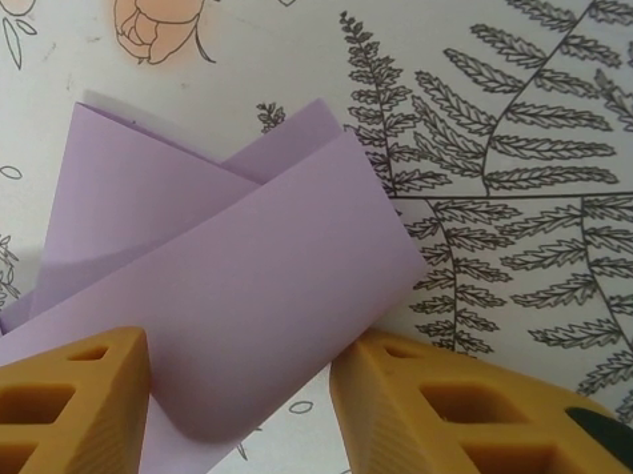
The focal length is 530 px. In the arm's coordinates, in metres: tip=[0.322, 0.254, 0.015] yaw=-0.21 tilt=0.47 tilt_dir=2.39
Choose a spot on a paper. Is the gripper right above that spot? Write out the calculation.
Paper: pixel (231, 284)
Where the gripper would land: (246, 352)
Gap right in the image ≈ 0.001 m
Gap up in the image ≈ 0.016 m
Image right, in the arm's axes = (cos(yaw), sin(yaw)) = (cos(-0.21), sin(-0.21)) = (0.978, -0.208)
Image up, in the arm's axes = (-sin(yaw), cos(yaw)) = (0.208, 0.978)
Move = gap right * image right + gap up * image up = 0.001 * (0.978, -0.208) + 0.016 * (0.208, 0.978) = (0.004, 0.015) m
New position = tip + move = (0.322, 0.254) + (0.004, 0.015) = (0.326, 0.269) m
Length of the move = sqrt(0.004^2 + 0.015^2) = 0.016 m
Lined up (within 0.02 m)? 0.016 < 0.02, so yes
